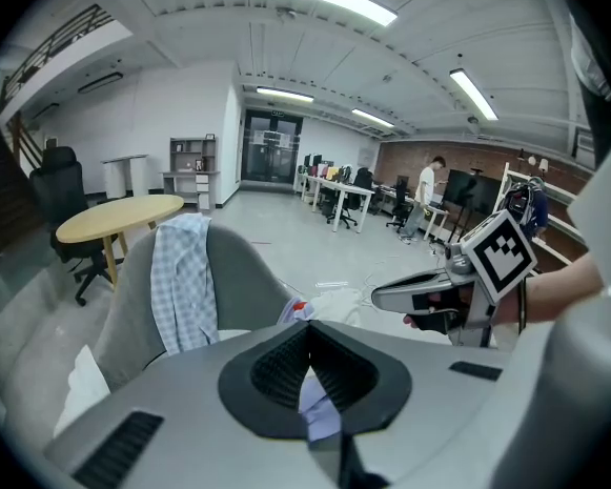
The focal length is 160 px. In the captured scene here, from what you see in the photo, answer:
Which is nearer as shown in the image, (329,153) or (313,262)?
(313,262)

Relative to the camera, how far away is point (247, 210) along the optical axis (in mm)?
2904

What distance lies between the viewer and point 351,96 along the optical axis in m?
2.77

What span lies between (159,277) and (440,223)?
4597 millimetres

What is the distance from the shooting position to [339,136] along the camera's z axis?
4608 mm

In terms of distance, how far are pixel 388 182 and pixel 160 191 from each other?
609.3 cm

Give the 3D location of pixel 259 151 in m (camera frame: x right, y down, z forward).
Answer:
(-1.496, -2.998, 4.594)

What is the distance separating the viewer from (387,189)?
4.27 m

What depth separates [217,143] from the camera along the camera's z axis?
226.4 cm

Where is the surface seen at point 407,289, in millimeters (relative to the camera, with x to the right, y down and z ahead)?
(115, 51, 159)

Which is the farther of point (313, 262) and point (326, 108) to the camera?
point (326, 108)

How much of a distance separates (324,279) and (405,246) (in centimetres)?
193.6

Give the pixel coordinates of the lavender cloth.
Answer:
(321, 409)

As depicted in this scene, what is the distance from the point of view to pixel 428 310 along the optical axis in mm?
144

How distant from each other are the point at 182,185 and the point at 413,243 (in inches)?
179.56

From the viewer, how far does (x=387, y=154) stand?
462.1 cm

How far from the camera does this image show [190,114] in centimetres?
188.9
